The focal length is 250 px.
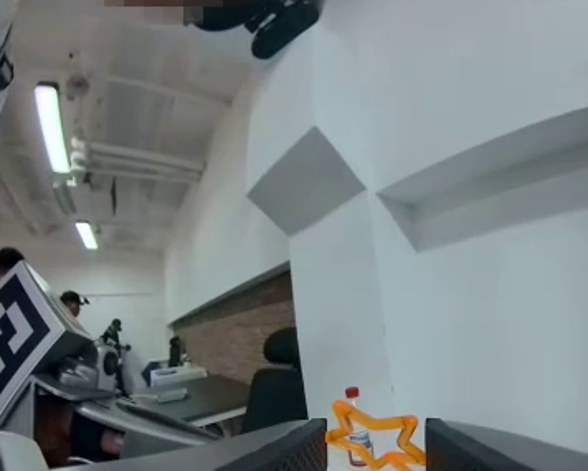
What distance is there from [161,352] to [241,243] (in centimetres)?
432.0

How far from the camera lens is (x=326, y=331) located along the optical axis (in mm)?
659

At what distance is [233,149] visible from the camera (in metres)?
1.866

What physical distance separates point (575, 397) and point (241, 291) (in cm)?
178.3

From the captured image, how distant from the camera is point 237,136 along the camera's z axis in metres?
1.858

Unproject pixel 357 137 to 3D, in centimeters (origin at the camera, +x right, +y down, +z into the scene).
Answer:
(15.5, -26.1, 64.3)

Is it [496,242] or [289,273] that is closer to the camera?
[496,242]

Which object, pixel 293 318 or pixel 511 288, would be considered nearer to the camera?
pixel 511 288

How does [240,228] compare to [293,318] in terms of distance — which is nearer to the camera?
[293,318]

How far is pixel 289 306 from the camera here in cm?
122.9

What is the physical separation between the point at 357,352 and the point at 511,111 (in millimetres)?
631

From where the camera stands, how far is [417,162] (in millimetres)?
517

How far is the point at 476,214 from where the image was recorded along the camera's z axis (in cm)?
50.5

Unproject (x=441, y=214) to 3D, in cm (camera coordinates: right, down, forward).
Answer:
(38.1, -7.1, 58.6)

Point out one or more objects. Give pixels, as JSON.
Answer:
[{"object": "star", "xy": [400, 443]}]

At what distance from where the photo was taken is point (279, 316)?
4.284 ft

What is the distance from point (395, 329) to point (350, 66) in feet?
2.639

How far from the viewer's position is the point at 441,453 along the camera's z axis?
0.059 meters
